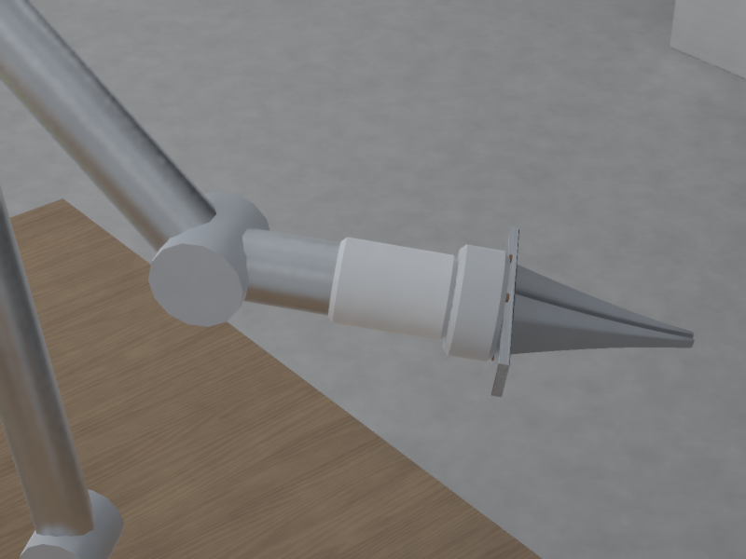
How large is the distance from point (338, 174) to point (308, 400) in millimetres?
1766

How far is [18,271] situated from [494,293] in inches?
11.81

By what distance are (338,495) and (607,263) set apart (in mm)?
1653

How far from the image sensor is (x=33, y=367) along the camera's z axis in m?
0.955

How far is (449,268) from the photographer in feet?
2.742

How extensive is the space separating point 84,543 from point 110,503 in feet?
0.144

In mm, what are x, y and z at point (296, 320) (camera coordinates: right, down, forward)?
(-134, 72, 2657)

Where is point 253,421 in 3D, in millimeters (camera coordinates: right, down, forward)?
(-104, 124, 1330)

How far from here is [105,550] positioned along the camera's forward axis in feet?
3.415

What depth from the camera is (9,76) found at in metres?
0.817

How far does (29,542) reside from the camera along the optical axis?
102.9 centimetres

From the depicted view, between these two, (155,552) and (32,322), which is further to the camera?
(155,552)

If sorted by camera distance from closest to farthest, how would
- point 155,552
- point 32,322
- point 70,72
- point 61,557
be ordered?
point 70,72 < point 32,322 < point 61,557 < point 155,552

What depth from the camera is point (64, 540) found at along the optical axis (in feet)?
3.335

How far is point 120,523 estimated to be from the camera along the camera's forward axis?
1064mm

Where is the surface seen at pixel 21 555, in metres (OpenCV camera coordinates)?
(-0.235, 0.185, 1.024)

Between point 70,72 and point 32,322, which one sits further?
point 32,322

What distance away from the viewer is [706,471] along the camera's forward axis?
2.330 m

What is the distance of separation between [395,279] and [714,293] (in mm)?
2004

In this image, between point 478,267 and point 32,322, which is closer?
point 478,267

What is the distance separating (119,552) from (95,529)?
161 mm

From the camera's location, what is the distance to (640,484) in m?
2.303

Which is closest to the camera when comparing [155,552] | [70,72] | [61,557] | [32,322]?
[70,72]
